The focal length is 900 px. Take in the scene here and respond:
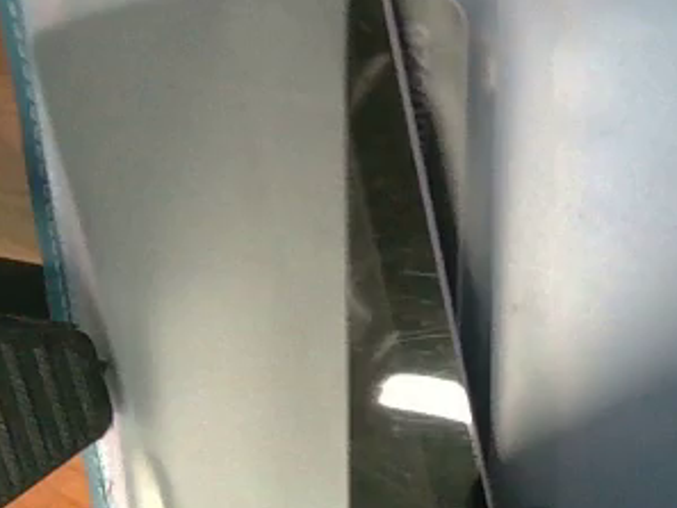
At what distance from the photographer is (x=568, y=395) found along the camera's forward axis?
0.272ft

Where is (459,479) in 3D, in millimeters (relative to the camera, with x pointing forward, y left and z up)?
(92, -13, -23)

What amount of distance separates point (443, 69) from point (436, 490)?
0.145 ft

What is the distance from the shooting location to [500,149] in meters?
0.081

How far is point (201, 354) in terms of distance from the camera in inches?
4.48

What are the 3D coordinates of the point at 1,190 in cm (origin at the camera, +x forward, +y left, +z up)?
(17.9, 6.2, 1.2)

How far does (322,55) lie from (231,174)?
19 mm

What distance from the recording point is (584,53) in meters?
0.073

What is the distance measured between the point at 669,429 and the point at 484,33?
3.9 centimetres

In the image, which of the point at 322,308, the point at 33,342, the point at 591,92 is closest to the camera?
the point at 591,92

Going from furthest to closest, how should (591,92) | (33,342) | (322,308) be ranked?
(33,342)
(322,308)
(591,92)

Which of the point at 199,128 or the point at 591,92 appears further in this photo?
the point at 199,128

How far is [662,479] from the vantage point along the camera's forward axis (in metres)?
0.079

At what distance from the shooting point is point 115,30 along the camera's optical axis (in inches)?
4.22

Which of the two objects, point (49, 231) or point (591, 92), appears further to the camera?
point (49, 231)

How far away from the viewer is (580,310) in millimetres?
80

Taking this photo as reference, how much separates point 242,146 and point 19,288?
0.072 m

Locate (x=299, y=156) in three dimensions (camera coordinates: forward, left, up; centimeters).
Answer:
(9.3, 0.4, 1.0)

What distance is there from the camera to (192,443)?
0.121 meters

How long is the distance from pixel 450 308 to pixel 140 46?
4.7 centimetres

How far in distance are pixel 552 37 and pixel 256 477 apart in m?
0.067

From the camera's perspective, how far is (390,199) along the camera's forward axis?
0.287 ft

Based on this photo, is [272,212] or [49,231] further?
[49,231]
